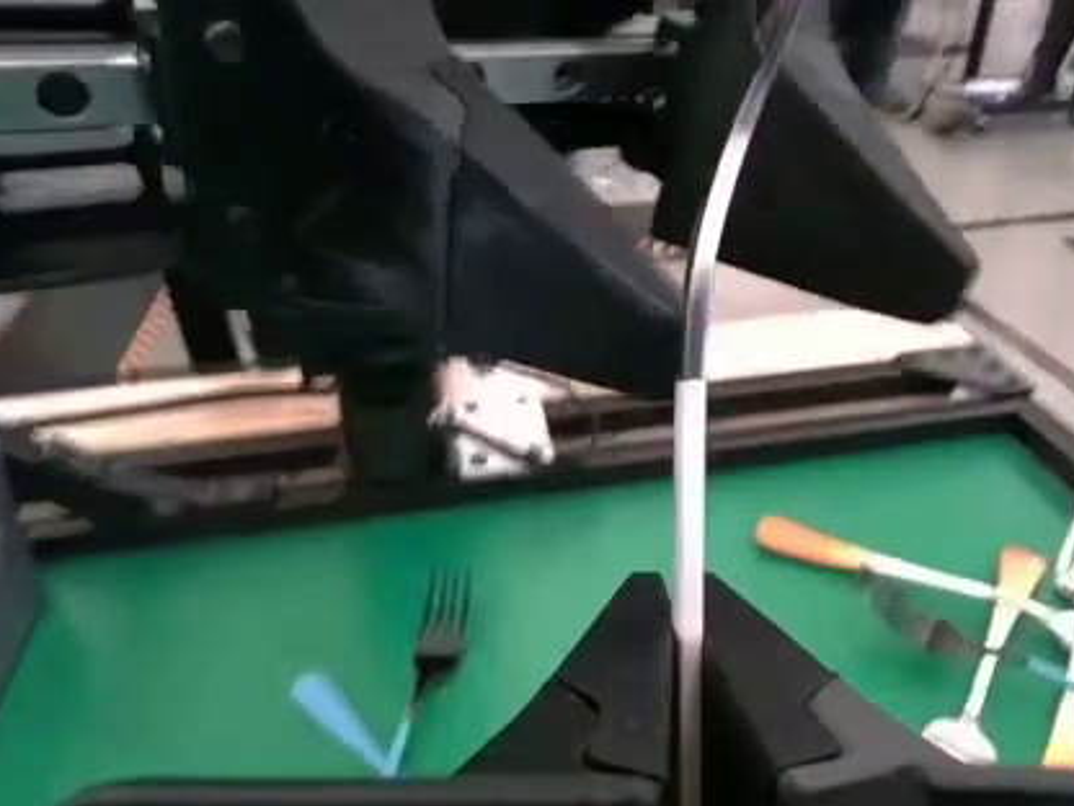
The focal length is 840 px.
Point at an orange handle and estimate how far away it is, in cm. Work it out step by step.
Pixel: (786, 538)
Edges: (757, 526), (860, 567)
Span in the image = sqrt((860 - 757)^2 + (567 - 526)^2) = 111 px
True span ≈ 5.4 cm
Distance = focal length * true span / span in the image = 840 * 5.4 / 111 = 40.9 cm
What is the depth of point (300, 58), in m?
0.109
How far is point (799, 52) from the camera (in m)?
0.142
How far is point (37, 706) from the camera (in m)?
0.352
